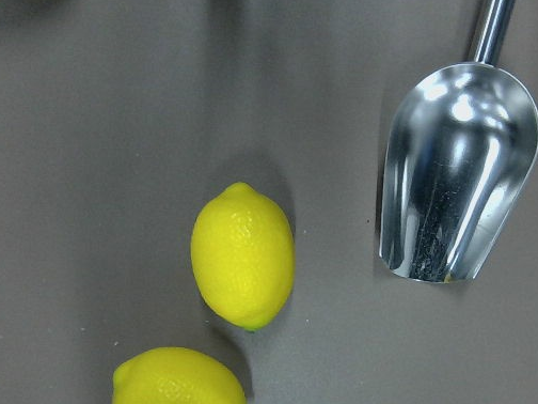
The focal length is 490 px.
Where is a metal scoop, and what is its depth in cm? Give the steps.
Position in the image: (463, 139)
Endpoints: (398, 108), (530, 169)
Span in the image = √((530 - 398)² + (169 - 108)²) = 145 px
True span ≈ 9.6 cm
Depth = focal length × true span / span in the image = 490 × 9.6 / 145 = 32.4 cm
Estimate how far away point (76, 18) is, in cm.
32.9
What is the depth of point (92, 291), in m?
0.344
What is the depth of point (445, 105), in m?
0.313
